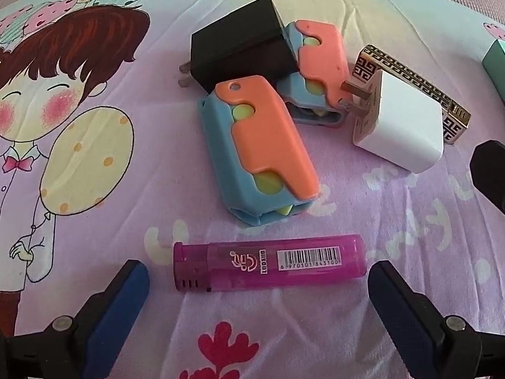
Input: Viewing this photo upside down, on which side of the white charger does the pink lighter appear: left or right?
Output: right
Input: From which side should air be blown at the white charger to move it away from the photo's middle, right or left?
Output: left
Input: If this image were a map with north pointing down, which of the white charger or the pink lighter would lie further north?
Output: the pink lighter
